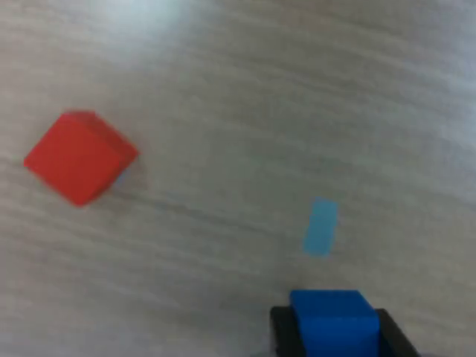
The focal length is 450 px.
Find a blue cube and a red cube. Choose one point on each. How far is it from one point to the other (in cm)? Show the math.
Blue cube: at (339, 325), depth ~ 14.0 cm
Red cube: at (82, 155), depth ~ 15.7 cm
Difference across the image ~ 10.0 cm
Depth difference = 15.7 - 14.0 = 1.7 cm
Total distance = sqrt(difference across the image**2 + depth difference**2) = sqrt(10.0**2 + 1.7**2) = 10.1 cm
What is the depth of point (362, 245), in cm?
18.7
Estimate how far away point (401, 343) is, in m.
0.133
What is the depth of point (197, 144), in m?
0.182
